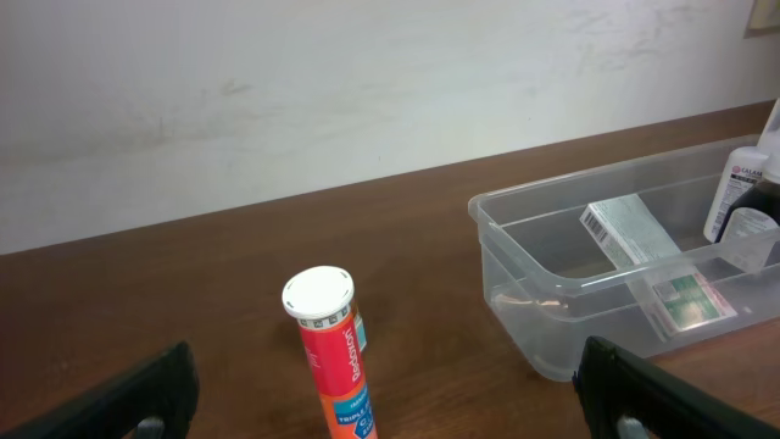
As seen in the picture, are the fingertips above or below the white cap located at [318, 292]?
Below
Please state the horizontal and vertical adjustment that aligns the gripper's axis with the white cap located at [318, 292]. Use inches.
1.3 in left, 1.5 in down
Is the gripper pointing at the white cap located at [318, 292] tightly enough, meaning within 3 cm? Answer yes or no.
No
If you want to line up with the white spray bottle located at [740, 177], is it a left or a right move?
Right
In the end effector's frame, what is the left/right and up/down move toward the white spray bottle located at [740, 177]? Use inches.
12.4 in right, 1.9 in down
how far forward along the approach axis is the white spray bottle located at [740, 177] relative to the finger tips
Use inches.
10.4 in
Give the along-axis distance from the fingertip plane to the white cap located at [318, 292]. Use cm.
8.0 cm
